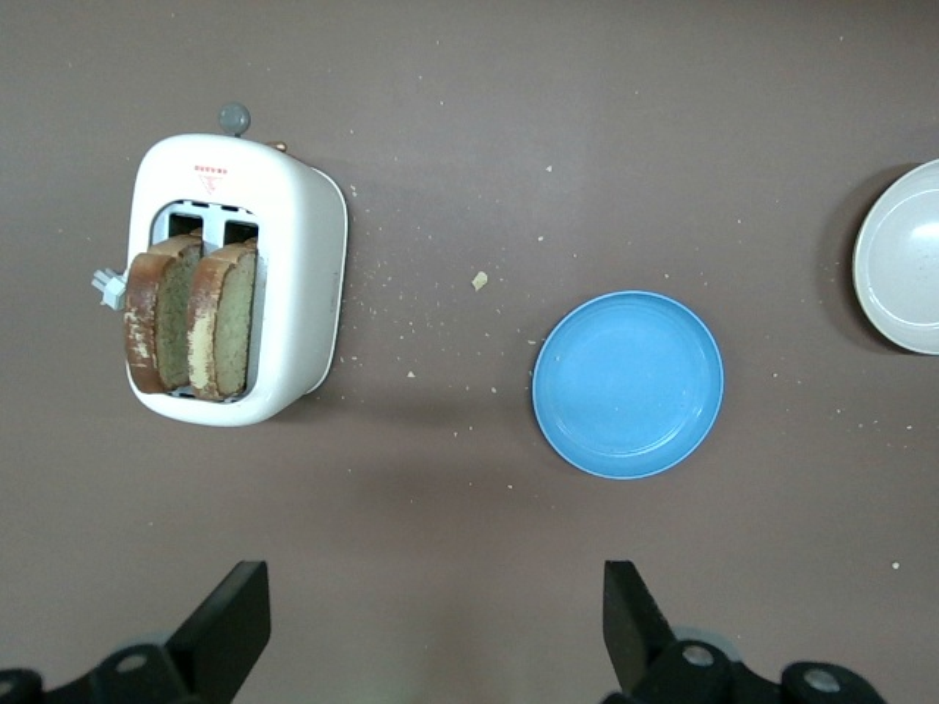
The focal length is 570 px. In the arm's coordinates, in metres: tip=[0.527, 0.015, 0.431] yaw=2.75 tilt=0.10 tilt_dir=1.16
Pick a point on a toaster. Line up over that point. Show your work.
Toaster: pixel (239, 189)
Going straight down, the gripper lands at: (465, 340)
Error right in the picture ≈ -0.158 m
Error up in the picture ≈ 0.140 m
Picture right, in the arm's axes = (cos(yaw), sin(yaw)) = (cos(2.75), sin(2.75)) = (-0.924, 0.382)
Picture up, in the arm's axes = (-sin(yaw), cos(yaw)) = (-0.382, -0.924)
Move = error right · picture right + error up · picture up = -0.158 · (-0.924, 0.382) + 0.140 · (-0.382, -0.924) = (0.093, -0.190) m
Target = tip + move = (0.527, 0.015) + (0.093, -0.190) = (0.620, -0.175) m
Length of the move = √(0.093² + (-0.190)²) = 0.212 m
Lined up before the move (within 0.02 m)? 0.212 ≥ 0.02, so no
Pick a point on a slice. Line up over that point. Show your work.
Slice: pixel (223, 282)
Going straight down, the gripper lands at: (465, 340)
Error right in the picture ≈ -0.151 m
Error up in the picture ≈ 0.076 m
Picture right, in the arm's axes = (cos(yaw), sin(yaw)) = (cos(2.75), sin(2.75)) = (-0.924, 0.382)
Picture up, in the arm's axes = (-sin(yaw), cos(yaw)) = (-0.382, -0.924)
Move = error right · picture right + error up · picture up = -0.151 · (-0.924, 0.382) + 0.076 · (-0.382, -0.924) = (0.110, -0.128) m
Target = tip + move = (0.527, 0.015) + (0.110, -0.128) = (0.637, -0.113) m
Length of the move = √(0.110² + (-0.128)²) = 0.169 m
Lined up before the move (within 0.02 m)? 0.169 ≥ 0.02, so no
